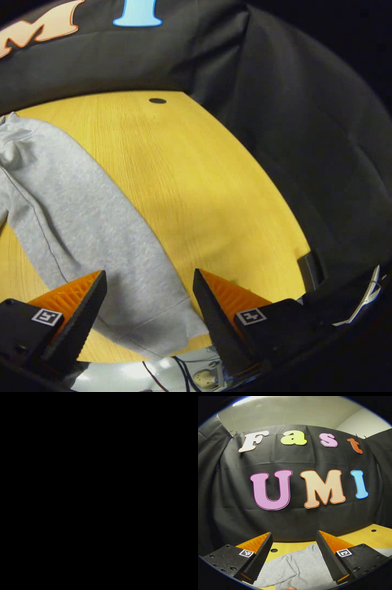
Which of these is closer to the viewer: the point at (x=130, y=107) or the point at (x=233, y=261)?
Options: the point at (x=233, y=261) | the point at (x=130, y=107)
the point at (x=233, y=261)
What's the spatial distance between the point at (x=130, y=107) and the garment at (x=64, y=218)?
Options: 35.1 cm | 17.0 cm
35.1 cm
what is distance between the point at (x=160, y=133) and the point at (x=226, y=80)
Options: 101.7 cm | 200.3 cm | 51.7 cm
51.7 cm
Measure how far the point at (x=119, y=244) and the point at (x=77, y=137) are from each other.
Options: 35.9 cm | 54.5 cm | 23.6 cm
23.6 cm
